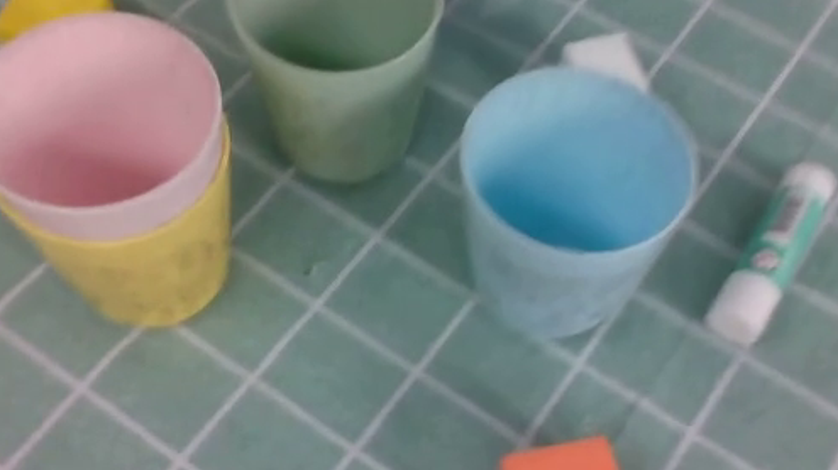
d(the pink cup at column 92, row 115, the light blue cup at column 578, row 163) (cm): 18
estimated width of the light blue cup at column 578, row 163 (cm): 7
